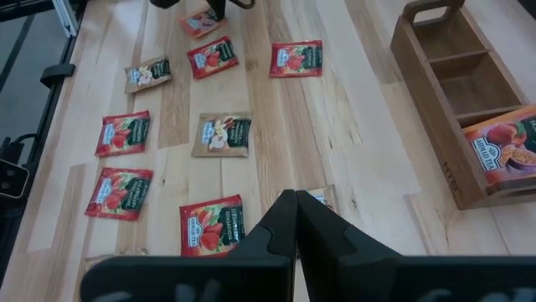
Question: If this image loads line by line from the top down, which of the beige packet @ (222,138) or the red tea sachet @ (213,233) appears on screen first?
(A) the beige packet (B) the red tea sachet
Answer: A

Question: If the wooden box @ (462,86) were pushed a little toward the right edge of the frame, would it get farther from the centre?
(A) no (B) yes
Answer: B

Question: If the gripper ignored the item closer to the image's top edge, which of the beige packet @ (222,138) or the red tea sachet @ (213,233) would it pick?
(A) the red tea sachet (B) the beige packet
Answer: A

